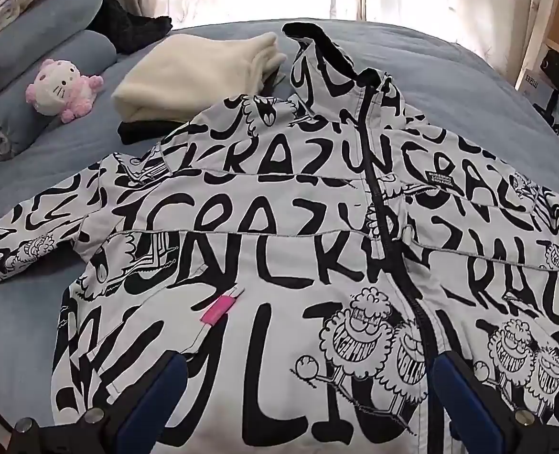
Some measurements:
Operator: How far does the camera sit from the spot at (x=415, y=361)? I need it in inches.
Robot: Roughly 7.0 in
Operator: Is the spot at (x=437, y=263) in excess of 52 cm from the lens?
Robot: No
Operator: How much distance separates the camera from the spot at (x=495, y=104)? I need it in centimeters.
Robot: Roughly 57.8 cm
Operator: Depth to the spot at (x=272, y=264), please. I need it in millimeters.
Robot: Roughly 282 mm
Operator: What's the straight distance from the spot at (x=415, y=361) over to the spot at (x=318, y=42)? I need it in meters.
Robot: Roughly 0.511 m
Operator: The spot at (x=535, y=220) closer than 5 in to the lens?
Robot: No
